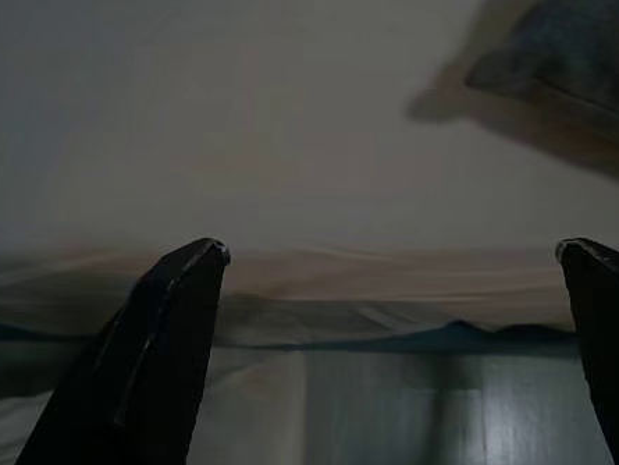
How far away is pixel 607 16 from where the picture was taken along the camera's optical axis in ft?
0.686

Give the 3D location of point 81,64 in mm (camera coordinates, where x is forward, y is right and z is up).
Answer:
(333, -133, 98)

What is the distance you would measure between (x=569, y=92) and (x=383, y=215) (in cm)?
10.7

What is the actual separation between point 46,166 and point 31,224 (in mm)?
33

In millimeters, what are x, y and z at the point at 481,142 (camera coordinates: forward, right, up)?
(288, 90, 47)

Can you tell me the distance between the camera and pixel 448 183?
0.287 m

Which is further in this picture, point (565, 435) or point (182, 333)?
point (565, 435)

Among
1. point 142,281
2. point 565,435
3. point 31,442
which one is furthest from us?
point 565,435

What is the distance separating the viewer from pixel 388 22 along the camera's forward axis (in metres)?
0.315

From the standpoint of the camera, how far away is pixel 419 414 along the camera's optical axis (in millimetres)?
679

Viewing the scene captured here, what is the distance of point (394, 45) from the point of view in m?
0.310

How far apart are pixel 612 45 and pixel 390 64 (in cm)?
12.3

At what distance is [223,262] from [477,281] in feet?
0.698

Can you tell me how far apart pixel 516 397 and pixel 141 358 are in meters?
0.681

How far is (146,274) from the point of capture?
94mm

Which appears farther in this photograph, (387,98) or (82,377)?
(387,98)

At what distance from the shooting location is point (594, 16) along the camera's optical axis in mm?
211

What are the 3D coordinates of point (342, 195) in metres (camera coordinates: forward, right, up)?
(0.293, 0.017, 0.019)

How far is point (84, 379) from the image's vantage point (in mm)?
75

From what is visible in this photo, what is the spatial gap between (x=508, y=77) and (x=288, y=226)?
13.0cm

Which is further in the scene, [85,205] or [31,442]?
[85,205]

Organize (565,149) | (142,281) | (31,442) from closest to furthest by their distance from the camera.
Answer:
(31,442)
(142,281)
(565,149)

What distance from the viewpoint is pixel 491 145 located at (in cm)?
28.6
